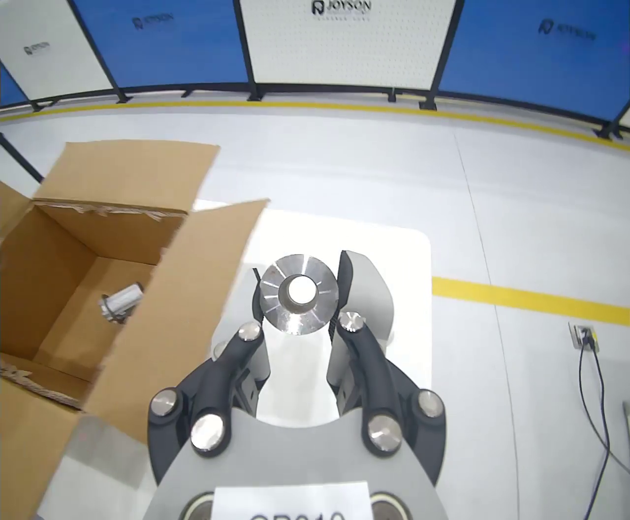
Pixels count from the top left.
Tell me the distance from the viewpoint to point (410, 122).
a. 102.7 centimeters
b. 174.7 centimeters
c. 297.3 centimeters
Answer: b
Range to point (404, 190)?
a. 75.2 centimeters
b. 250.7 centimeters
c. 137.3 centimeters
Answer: c
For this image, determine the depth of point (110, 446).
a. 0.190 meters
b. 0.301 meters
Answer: b
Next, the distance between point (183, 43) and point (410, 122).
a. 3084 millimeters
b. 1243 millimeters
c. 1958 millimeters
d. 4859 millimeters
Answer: c
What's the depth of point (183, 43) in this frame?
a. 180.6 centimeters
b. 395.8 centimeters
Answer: a
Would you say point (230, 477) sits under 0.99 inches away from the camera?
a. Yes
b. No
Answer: b
